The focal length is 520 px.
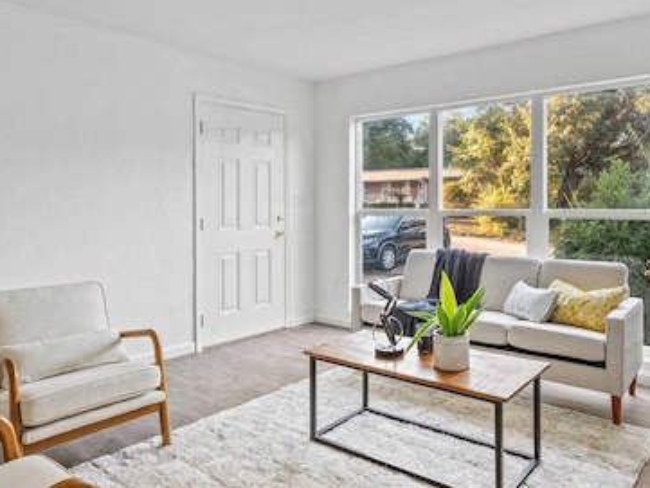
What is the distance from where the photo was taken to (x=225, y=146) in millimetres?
4559

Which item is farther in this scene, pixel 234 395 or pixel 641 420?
pixel 234 395

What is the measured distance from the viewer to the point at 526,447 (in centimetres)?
255

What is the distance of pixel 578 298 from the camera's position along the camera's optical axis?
3.12 meters

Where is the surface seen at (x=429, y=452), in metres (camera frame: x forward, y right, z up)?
(2.55, 0.52, -1.01)

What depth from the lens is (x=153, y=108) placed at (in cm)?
408

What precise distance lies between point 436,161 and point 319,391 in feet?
7.42

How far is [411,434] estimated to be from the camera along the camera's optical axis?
9.03ft

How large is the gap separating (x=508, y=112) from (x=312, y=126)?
2061 mm

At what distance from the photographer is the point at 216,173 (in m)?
4.51

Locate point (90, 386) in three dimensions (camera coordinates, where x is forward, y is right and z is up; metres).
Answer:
(2.49, -1.04, -0.63)

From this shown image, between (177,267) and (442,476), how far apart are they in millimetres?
2721

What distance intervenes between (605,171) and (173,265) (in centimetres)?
335

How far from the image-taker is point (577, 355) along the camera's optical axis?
9.45 ft

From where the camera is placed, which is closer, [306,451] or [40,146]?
[306,451]

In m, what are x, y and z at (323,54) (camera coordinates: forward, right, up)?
(4.30, 0.00, 1.60)

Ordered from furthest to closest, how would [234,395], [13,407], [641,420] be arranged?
[234,395] > [641,420] > [13,407]

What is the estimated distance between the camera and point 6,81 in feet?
11.1

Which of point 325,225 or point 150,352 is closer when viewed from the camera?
point 150,352

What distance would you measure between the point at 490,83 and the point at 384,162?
128 centimetres

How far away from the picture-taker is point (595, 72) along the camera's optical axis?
346 cm

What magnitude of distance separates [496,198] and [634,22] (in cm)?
159

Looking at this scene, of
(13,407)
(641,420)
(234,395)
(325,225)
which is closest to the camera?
(13,407)
